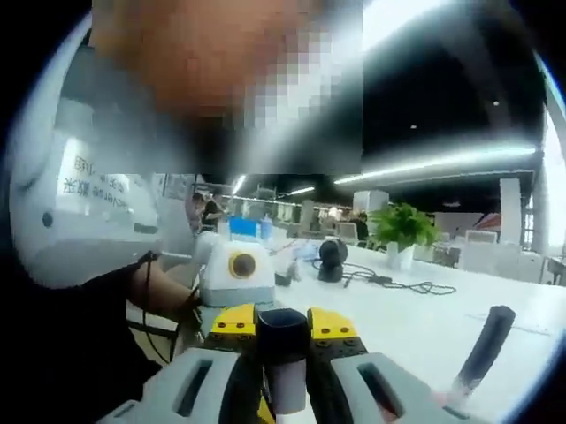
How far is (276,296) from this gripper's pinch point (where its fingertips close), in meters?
0.340

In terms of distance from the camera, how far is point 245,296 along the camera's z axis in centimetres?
18.2

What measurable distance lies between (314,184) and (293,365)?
5.585 metres

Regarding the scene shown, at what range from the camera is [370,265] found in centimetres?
85.9

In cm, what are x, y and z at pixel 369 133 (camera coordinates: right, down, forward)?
(142.1, -155.7, 296.7)

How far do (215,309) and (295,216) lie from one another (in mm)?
5394

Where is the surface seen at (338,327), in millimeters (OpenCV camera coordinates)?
(22, 51, 77)

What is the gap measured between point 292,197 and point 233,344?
567.4cm

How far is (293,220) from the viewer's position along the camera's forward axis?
555.2 cm

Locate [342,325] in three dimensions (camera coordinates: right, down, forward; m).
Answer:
(0.025, 0.051, 0.078)

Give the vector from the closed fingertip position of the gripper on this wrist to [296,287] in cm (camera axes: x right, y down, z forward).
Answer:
(0.4, 14.1, 38.8)

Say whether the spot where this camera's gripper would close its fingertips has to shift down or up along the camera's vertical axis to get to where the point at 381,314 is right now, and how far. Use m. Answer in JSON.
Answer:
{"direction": "down", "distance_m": 0.159}

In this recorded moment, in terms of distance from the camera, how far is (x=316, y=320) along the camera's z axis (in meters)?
0.085

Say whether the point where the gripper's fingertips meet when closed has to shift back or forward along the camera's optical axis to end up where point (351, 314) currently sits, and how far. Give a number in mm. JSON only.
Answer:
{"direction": "forward", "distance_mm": 229}

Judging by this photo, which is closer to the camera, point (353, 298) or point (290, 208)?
point (353, 298)

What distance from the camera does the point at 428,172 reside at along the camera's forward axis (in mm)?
3412

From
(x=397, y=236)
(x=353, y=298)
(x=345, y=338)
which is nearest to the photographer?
(x=345, y=338)

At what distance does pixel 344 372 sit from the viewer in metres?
0.043

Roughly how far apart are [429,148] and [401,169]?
0.869 m

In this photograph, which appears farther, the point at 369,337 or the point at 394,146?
the point at 394,146

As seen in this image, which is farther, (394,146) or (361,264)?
(394,146)

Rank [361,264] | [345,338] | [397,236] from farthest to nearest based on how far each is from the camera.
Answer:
[361,264], [397,236], [345,338]

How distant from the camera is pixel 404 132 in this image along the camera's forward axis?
2600 millimetres

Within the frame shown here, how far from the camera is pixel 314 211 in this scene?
5392 millimetres

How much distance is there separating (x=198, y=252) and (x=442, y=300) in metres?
0.613

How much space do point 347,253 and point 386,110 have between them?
2.712 metres

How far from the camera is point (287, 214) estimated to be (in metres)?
5.620
